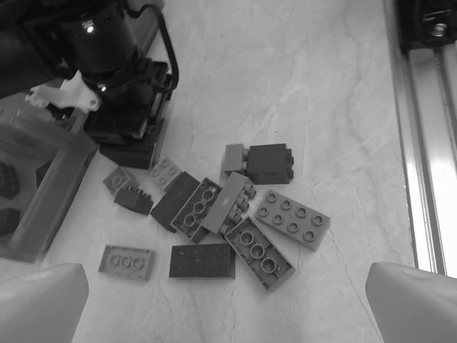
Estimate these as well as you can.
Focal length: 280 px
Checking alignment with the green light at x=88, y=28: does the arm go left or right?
Confirmed: left.
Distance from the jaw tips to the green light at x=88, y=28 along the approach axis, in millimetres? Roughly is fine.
Approximately 164 millimeters.
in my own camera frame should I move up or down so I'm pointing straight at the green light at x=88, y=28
Direction: up.
